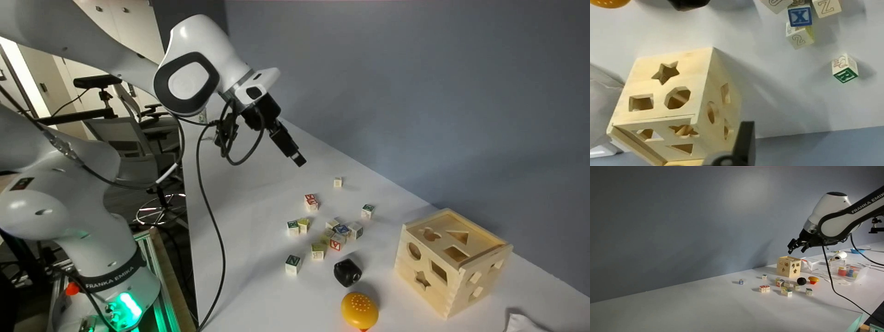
Pixel (671,115) is it farther from camera than pixel (747,113)?
(A) No (B) Yes
Answer:
A
how far apart pixel (657,75) and pixel (747,113)
(A) 0.214 m (B) 0.092 m (C) 0.140 m (D) 0.326 m
Answer:
A
farther from camera: pixel (733,1) than pixel (657,75)?
(A) No (B) Yes
Answer:
A
Estimate how far pixel (629,124) lies from pixel (653,75) in the physical scene.
(A) 0.085 m (B) 0.175 m (C) 0.041 m
Answer:
A
Report the depth value at pixel (653,75).
(A) 0.275 m (B) 0.497 m
Answer:
B
what is distance of pixel (729,18) to the camera
(A) 0.443 m (B) 0.206 m
Answer:
A
What distance is there between pixel (671,115) and pixel (733,1)?
(A) 0.087 m (B) 0.021 m (C) 0.042 m (D) 0.176 m
Answer:
D
Please tell me the depth of pixel (629,124) as seen from the camera.
(A) 2.207 m (B) 0.453 m (C) 0.767 m (D) 1.301 m
Answer:
B
